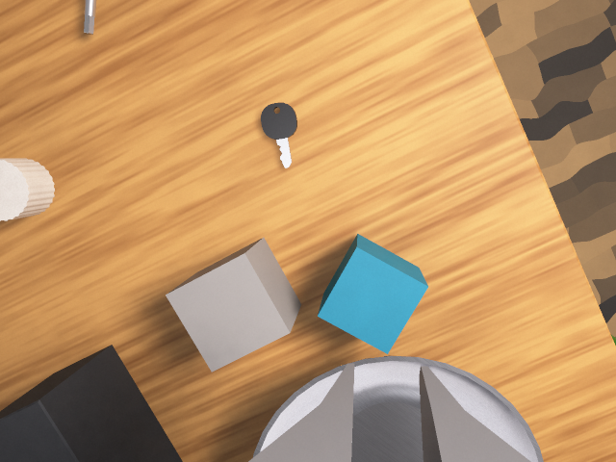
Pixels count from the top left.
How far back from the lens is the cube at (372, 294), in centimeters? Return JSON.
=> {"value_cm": 26.6}
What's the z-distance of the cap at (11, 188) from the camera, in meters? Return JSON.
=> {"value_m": 0.303}
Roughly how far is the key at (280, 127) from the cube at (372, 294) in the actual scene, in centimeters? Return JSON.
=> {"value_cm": 11.8}
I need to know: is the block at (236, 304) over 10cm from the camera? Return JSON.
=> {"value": true}
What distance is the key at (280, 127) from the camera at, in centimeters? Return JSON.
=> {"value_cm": 29.9}
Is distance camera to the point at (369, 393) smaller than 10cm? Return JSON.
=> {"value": false}
